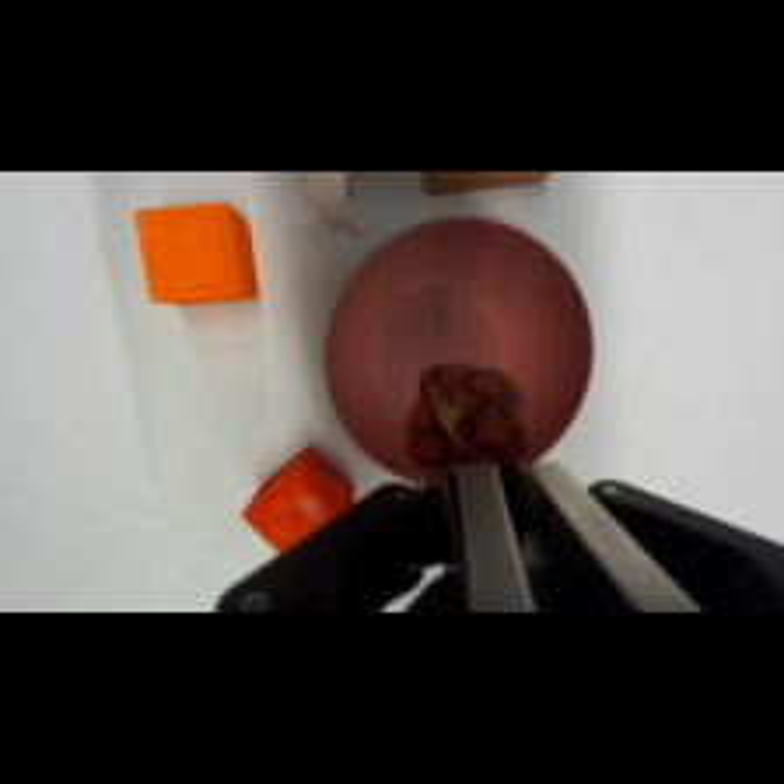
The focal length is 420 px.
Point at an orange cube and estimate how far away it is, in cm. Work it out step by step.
Pixel: (201, 253)
Edges: (192, 209), (202, 303)
Size in pixels = sqrt((202 - 192)^2 + (303 - 209)^2) = 95 px
Actual size ≈ 5.6 cm
Depth = focal length * actual size / size in pixels = 420 * 5.6 / 95 = 24.8 cm
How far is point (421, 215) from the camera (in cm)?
31.4
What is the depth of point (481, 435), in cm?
12.9
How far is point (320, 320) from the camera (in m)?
0.320
